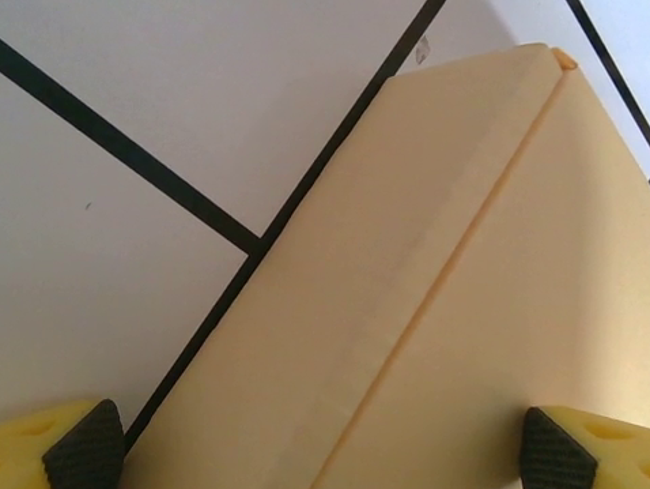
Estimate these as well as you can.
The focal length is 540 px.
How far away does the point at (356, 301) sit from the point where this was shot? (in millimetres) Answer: 79
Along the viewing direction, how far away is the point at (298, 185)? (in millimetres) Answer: 107
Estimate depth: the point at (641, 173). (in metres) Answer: 0.100
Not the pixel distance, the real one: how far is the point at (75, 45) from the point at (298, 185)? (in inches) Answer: 1.8
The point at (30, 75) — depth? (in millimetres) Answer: 80
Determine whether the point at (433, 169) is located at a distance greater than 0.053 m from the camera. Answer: Yes
